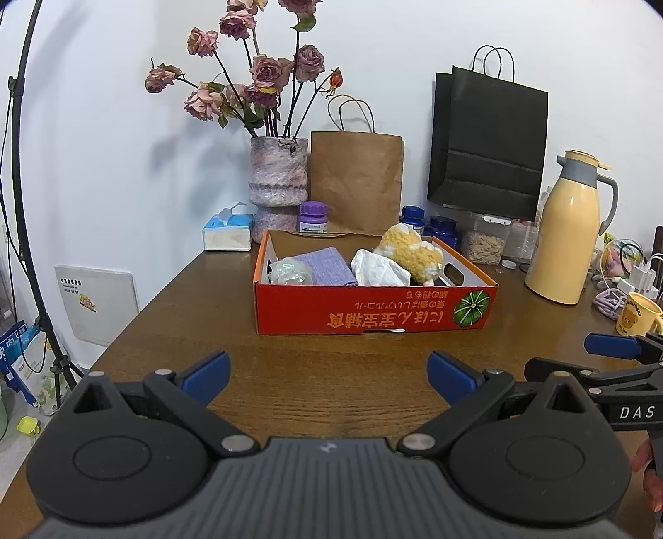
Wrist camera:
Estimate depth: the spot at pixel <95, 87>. Somewhere near 603 millimetres.
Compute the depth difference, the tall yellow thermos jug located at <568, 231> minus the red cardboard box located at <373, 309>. 97 millimetres more distance.
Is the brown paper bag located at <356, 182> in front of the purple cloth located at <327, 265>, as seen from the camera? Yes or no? No.
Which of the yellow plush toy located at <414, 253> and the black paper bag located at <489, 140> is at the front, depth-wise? I'd say the yellow plush toy.
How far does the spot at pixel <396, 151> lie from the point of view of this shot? Somewhere near 640 millimetres.
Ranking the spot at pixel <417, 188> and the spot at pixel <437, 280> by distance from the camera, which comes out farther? My answer is the spot at pixel <417, 188>.
